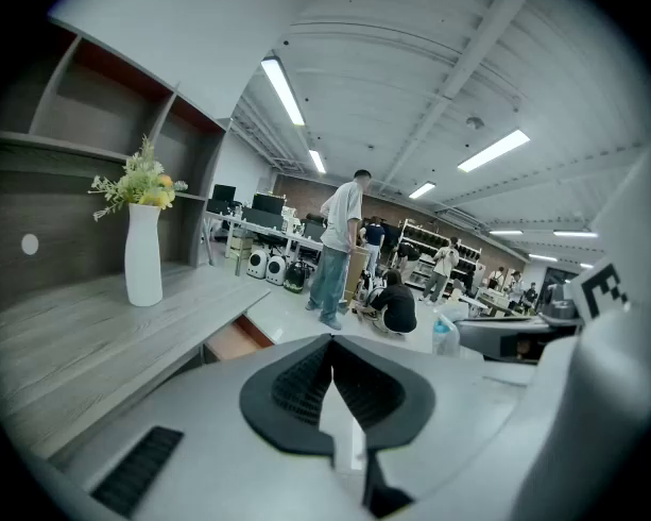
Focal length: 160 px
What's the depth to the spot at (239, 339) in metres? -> 0.48 m
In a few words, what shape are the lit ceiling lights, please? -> Long, narrow rectangles
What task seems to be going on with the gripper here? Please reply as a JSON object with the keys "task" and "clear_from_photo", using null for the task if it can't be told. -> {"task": null, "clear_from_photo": false}
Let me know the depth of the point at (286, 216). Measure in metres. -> 2.76 m
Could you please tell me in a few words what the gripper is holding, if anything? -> Nothing; it's empty
